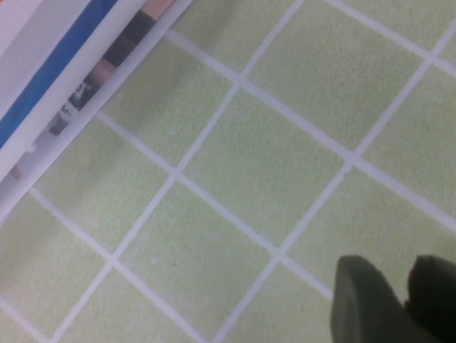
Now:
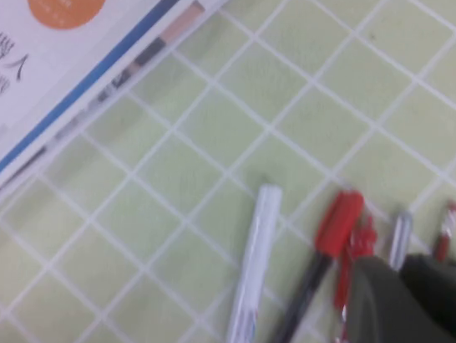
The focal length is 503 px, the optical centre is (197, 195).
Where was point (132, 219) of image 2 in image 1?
[118, 337]
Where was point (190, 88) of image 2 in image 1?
[200, 96]
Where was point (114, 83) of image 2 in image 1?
[74, 101]
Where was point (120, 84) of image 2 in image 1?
[84, 101]
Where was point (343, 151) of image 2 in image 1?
out of view
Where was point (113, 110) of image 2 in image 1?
[77, 148]
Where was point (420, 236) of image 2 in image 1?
out of view
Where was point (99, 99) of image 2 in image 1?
[53, 132]
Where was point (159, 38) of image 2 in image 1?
[140, 14]
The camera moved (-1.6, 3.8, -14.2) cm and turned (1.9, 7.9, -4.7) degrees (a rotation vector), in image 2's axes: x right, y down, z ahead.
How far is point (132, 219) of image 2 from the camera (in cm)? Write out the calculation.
Same point in image 1: (118, 337)
Lens distortion: small
Corrected for the turn = (118, 337) rotated by (-1.9, -7.9, 4.7) degrees = (31, 350)
Shift in y = 350 − 219 = 131 px
Pixels from centre = 350 − 195 = 155 px
Depth = (focal length × move down − pixels from centre × move ahead) ÷ shift = (503 × 3.8 − 155 × (-14.2)) ÷ 131 = (1911.4 − (-2201)) ÷ 131 = 4112.4 ÷ 131 = 31.4 cm
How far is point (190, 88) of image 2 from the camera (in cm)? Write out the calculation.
Same point in image 1: (200, 96)
Lens distortion: small
Corrected for the turn = (200, 96) rotated by (-1.9, -7.9, 4.7) degrees = (138, 110)
Shift in x = 138 − 190 = -52 px
Pixels from centre = 138 − 197 = -59 px
Depth = (focal length × move right − pixels from centre × move ahead) ÷ shift = (503 × (-1.6) − (-59) × (-14.2)) ÷ (-52) = (-804.8 − 837.8) ÷ (-52) = -1642.6 ÷ (-52) = 31.6 cm
